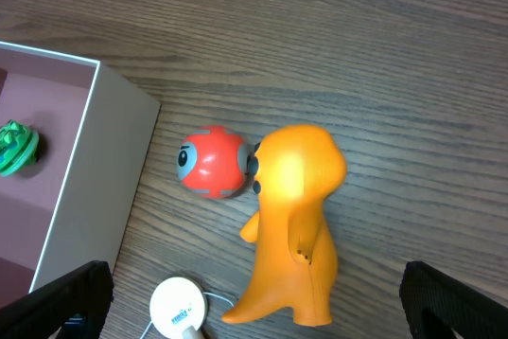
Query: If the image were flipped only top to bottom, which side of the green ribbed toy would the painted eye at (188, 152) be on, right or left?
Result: Right
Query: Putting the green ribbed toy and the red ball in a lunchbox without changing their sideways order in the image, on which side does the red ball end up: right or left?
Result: Right
